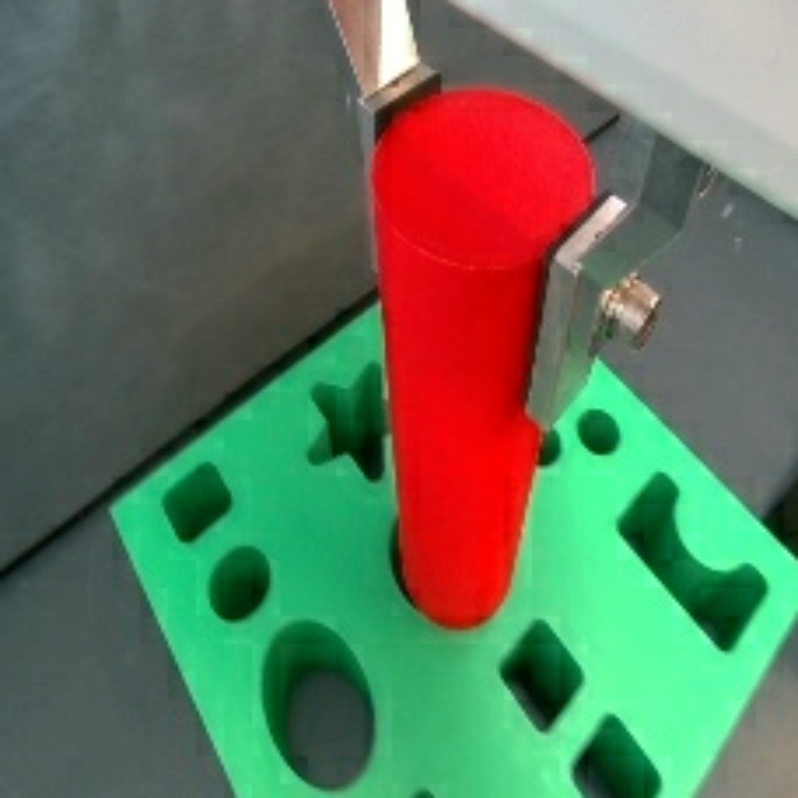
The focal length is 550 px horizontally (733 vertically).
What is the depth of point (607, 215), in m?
0.111
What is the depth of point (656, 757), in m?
0.213
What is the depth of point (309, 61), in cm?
35.6
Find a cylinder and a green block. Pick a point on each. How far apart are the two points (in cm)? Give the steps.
Cylinder: pixel (470, 190), depth: about 11.8 cm
Green block: pixel (645, 607), depth: about 24.1 cm
Offset in the image plane: about 13.0 cm
Depth offset = 24.1 - 11.8 = 12.3 cm
Total distance = sqrt(offset in the image plane^2 + depth offset^2) = sqrt(13.0^2 + 12.3^2) = 17.9 cm
